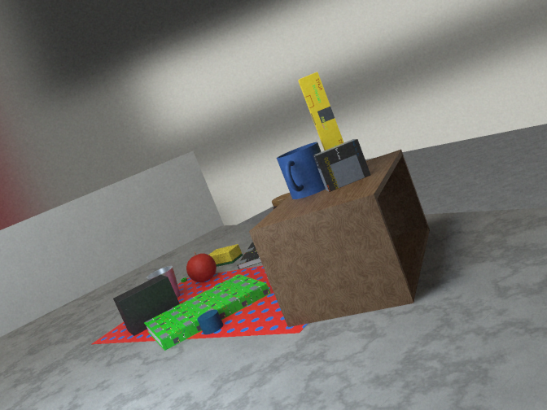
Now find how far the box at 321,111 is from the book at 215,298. 47 cm.
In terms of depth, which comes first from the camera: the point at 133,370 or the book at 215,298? The point at 133,370.
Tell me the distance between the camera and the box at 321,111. 101 cm.
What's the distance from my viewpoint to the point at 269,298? 110 cm.
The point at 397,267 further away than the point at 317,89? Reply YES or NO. NO.
